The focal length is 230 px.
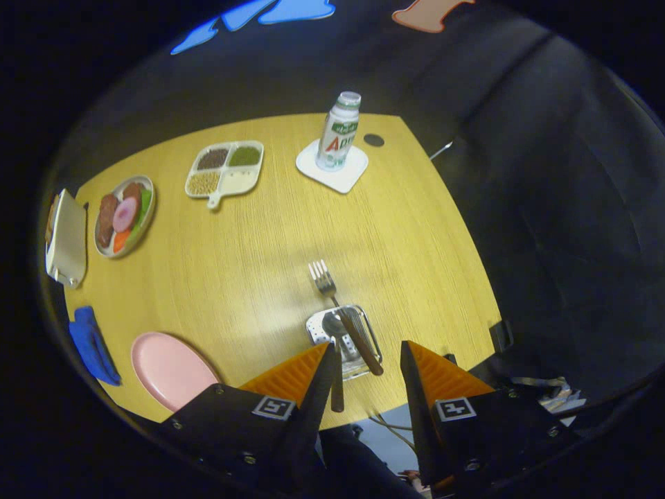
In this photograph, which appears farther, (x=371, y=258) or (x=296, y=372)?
(x=371, y=258)

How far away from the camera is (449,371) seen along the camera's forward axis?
0.09m

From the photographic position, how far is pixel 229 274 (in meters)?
0.35

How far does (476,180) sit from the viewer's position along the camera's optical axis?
2.172 ft

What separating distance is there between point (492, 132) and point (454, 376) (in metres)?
0.81

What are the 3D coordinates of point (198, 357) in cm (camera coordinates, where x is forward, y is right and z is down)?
(26.8, -21.9, 18.2)

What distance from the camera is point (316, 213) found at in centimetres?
42.0

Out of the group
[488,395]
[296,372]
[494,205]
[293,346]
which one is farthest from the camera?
[494,205]

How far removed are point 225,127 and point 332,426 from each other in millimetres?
805

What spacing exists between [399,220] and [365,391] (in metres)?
0.38

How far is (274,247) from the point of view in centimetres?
38.0

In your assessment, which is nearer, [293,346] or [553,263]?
[293,346]

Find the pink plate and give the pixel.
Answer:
(170,369)

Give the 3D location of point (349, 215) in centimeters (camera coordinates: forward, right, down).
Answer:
(43.0, 3.1, -7.5)

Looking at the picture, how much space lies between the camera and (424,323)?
366mm

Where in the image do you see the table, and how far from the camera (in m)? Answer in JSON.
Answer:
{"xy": [259, 263], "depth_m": 0.365}

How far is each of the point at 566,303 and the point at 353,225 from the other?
0.75 meters

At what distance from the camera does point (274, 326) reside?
1.076ft

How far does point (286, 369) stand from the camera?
0.350 ft

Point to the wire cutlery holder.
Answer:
[348,348]
